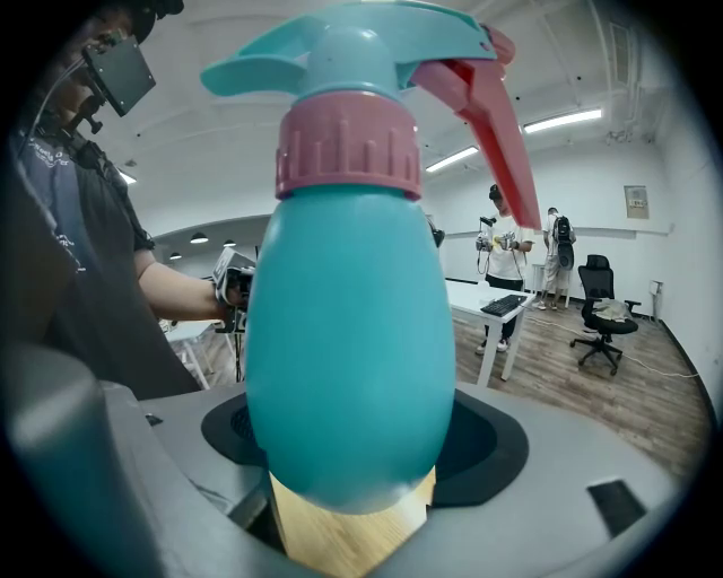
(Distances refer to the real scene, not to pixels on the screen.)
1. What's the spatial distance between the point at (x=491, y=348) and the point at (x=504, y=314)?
242 millimetres.
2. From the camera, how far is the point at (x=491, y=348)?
841 millimetres.
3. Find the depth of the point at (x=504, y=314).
742 millimetres.
